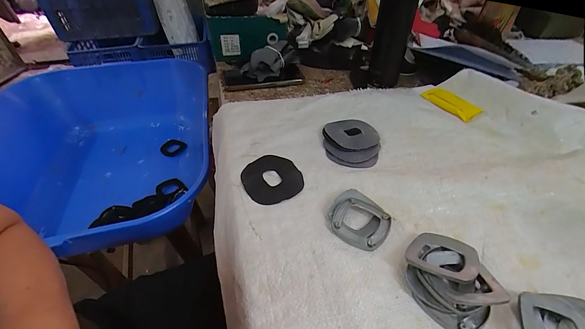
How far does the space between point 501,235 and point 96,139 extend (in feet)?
3.261

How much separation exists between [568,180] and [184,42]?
1925mm

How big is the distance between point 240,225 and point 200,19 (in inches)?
63.48

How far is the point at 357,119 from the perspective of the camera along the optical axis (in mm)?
489

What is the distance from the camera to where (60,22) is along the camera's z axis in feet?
5.540

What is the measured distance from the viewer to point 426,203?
0.350 meters

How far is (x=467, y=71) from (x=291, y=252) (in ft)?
1.696

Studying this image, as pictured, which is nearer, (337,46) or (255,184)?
(255,184)

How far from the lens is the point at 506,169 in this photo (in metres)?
0.390

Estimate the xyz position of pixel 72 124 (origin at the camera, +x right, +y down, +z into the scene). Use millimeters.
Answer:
(-640, -116, 811)

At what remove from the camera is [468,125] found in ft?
1.589

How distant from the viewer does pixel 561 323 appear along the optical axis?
251 mm

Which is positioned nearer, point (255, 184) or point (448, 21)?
point (255, 184)

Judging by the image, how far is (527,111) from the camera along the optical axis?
0.472 meters

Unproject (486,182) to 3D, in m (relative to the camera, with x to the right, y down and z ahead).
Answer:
(0.255, 0.024, 0.367)

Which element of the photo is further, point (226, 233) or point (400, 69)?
point (400, 69)

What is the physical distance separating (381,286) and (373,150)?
0.689ft

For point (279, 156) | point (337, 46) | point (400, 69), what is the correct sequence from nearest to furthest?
point (279, 156)
point (400, 69)
point (337, 46)

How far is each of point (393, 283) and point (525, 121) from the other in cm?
39.6

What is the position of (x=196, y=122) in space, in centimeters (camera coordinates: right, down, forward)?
(-29.5, -12.9, 86.0)

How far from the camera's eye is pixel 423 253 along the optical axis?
11.38 inches

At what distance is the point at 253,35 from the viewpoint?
59.9 cm

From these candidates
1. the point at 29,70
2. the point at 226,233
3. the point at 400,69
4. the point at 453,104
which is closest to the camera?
the point at 226,233
